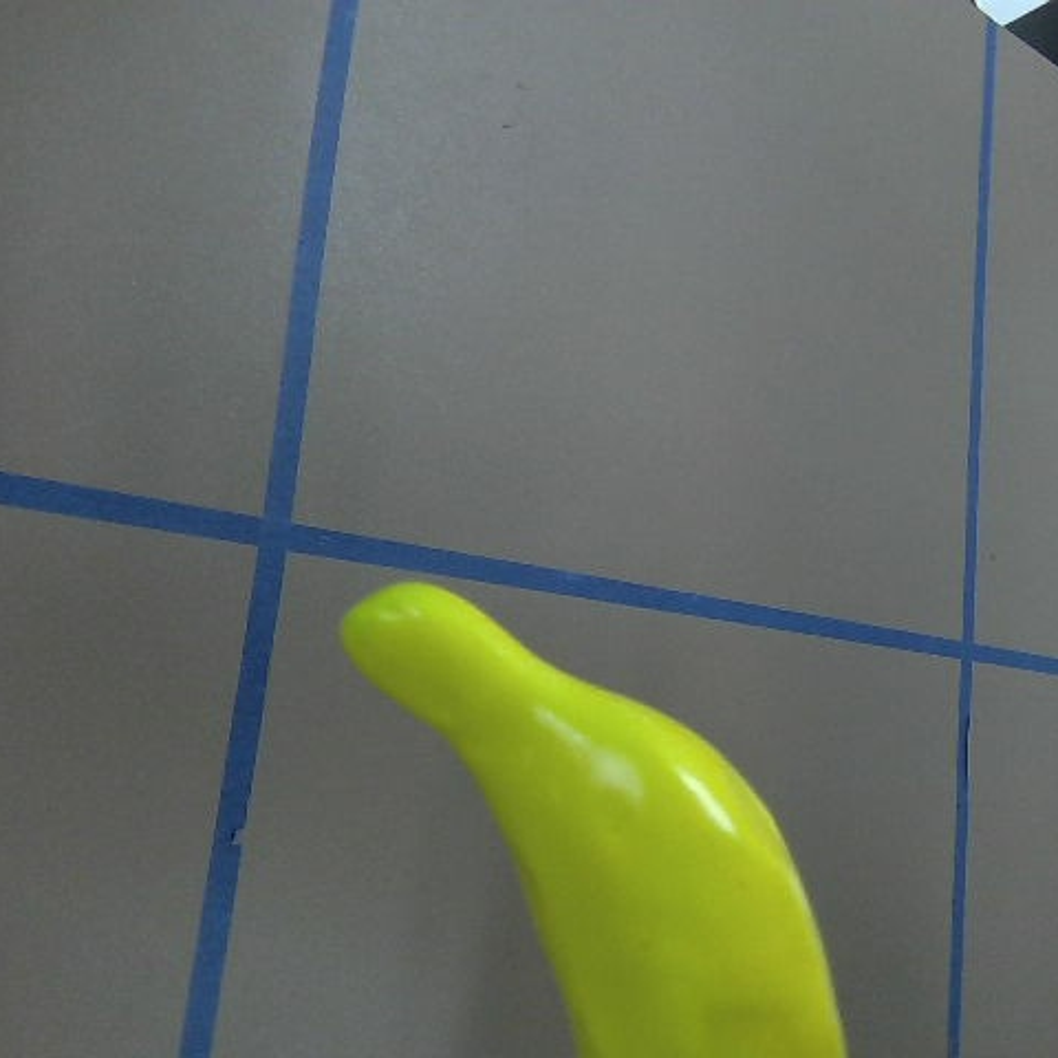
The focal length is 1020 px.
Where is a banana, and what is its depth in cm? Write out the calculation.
Pixel: (671, 913)
Edge pixels: (522, 874), (722, 759)
Apparent span = sqrt((722 - 522)^2 + (874 - 759)^2) = 231 px
Physical span ≈ 3.3 cm
Distance from the camera = focal length * physical span / apparent span = 1020 * 3.3 / 231 = 14.6 cm
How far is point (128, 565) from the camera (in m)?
0.33
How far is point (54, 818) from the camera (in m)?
0.31
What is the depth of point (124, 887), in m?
0.32
